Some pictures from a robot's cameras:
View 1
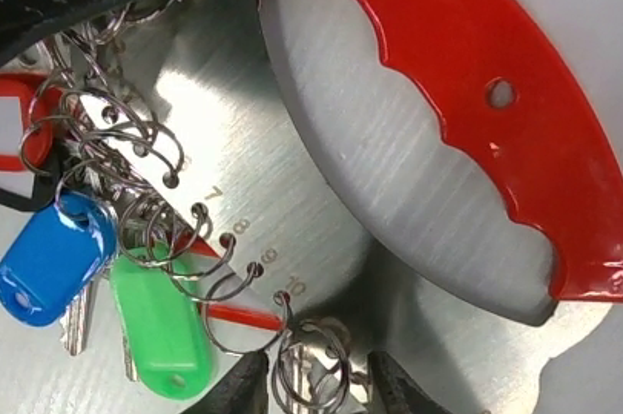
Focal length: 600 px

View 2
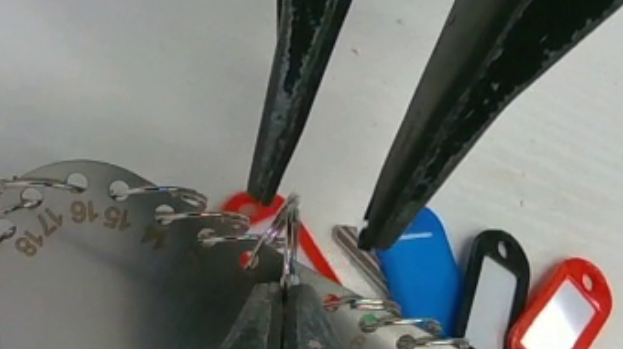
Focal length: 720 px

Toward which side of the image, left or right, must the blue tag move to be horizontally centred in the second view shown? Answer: left
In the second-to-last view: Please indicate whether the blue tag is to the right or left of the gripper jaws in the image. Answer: left
